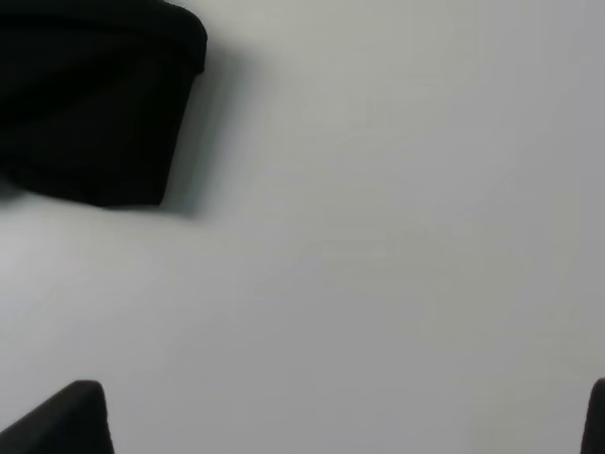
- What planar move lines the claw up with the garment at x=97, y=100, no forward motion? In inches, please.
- Left: 5.8 inches, up: 0.4 inches
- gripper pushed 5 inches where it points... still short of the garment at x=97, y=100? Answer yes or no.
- Yes
